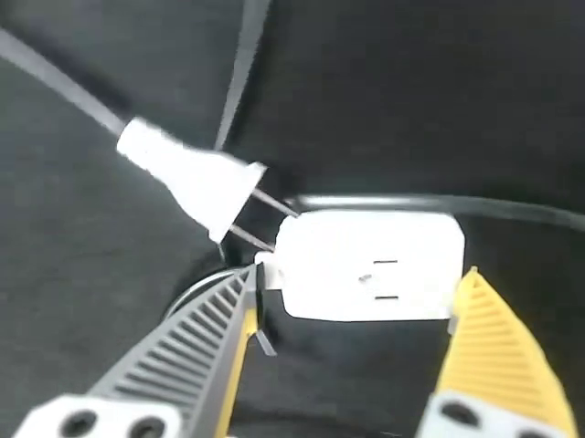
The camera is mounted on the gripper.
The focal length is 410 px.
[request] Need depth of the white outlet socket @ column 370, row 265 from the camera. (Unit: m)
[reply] I'd estimate 0.115 meters.
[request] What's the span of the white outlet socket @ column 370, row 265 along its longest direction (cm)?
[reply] 5.4 centimeters, roughly.
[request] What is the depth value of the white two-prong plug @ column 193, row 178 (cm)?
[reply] 11.1 centimeters or so.
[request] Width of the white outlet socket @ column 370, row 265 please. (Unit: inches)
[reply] 1.3 inches
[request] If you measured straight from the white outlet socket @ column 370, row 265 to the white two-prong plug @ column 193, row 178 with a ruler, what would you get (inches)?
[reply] roughly 2.1 inches
